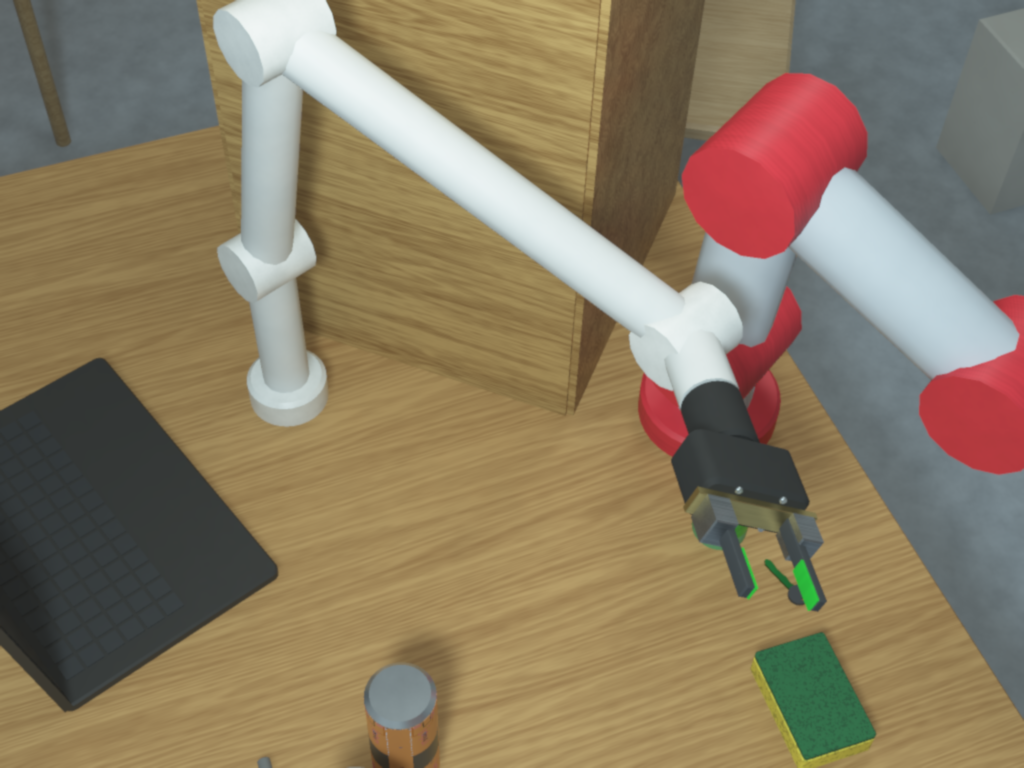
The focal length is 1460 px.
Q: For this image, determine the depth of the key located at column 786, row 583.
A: 127 cm.
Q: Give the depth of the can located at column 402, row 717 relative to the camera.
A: 105 cm.
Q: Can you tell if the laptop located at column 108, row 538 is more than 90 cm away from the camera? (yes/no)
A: Yes.
